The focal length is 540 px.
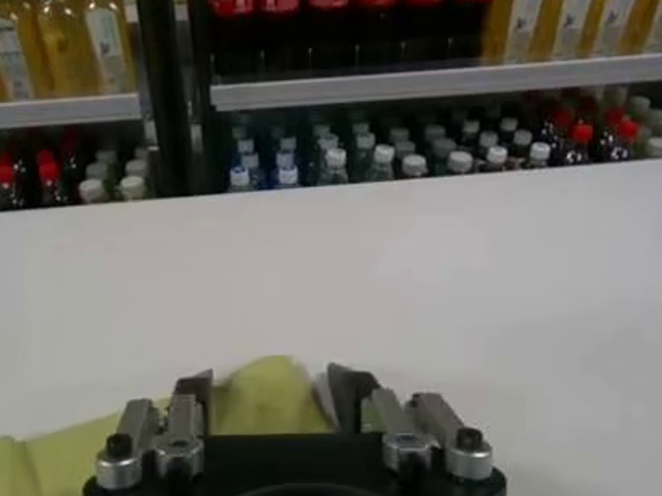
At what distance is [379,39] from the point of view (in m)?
0.85

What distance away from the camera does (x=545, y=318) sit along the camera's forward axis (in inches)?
11.02

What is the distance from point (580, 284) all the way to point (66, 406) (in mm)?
267

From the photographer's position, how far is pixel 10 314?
0.26 metres

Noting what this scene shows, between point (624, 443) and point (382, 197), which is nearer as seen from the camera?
point (624, 443)

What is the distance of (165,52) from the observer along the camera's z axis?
0.70 metres

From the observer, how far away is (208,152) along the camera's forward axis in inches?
31.26

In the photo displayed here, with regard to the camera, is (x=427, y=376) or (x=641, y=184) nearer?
(x=427, y=376)

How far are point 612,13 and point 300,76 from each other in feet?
1.59

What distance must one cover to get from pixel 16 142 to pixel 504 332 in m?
0.96

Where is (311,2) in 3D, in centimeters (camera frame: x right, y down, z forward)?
(-3.1, -36.1, 80.3)

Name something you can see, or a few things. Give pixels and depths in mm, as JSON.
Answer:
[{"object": "shirt", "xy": [0, 471], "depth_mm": 187}]

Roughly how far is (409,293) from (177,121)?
0.55 m

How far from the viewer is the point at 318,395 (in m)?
0.23

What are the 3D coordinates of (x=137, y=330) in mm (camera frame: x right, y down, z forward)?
(-98, 42, 258)

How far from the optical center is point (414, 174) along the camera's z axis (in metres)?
0.94

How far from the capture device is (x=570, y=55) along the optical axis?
90.8 cm

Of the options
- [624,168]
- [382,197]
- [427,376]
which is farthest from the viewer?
[624,168]
